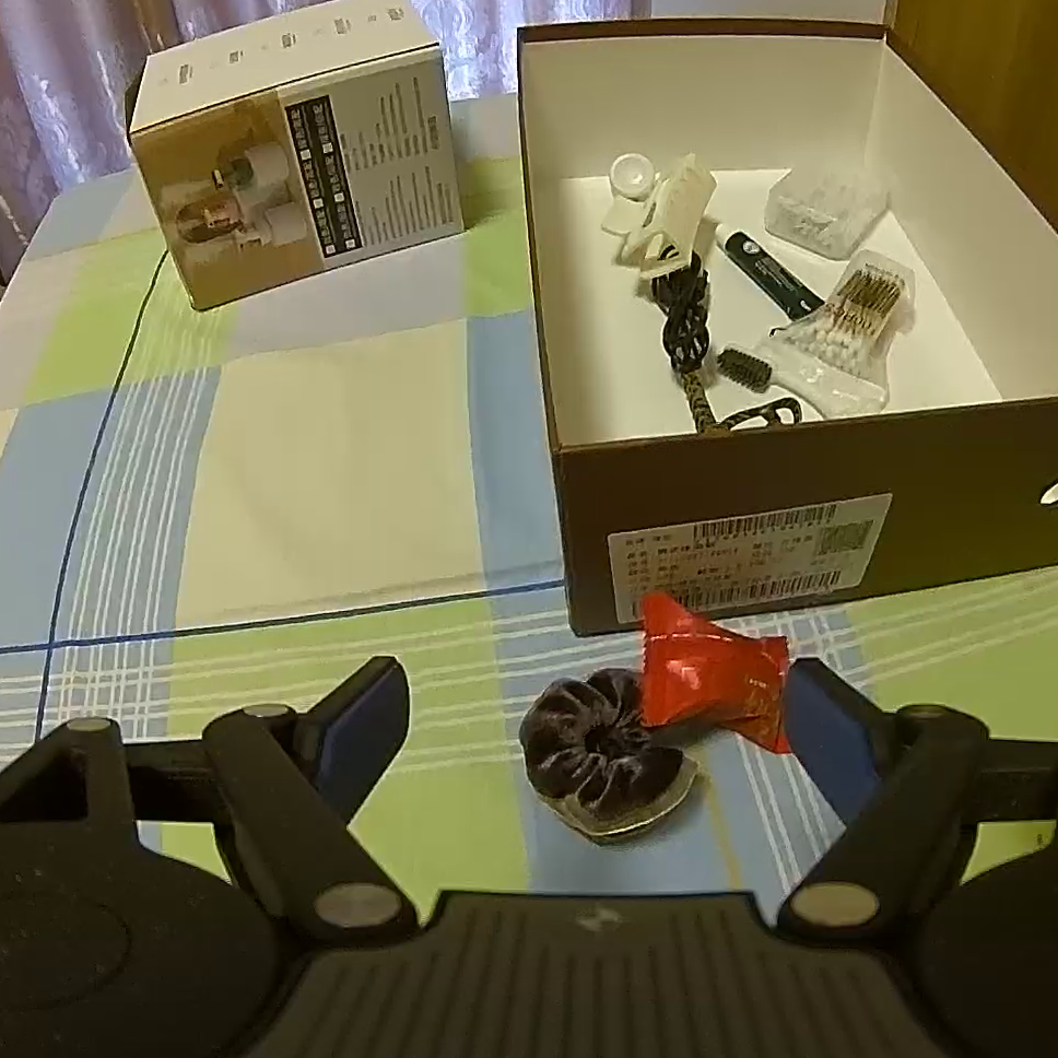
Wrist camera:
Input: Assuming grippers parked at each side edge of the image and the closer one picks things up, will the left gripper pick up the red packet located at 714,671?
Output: No.
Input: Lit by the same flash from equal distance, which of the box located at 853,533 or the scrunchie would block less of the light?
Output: The scrunchie.
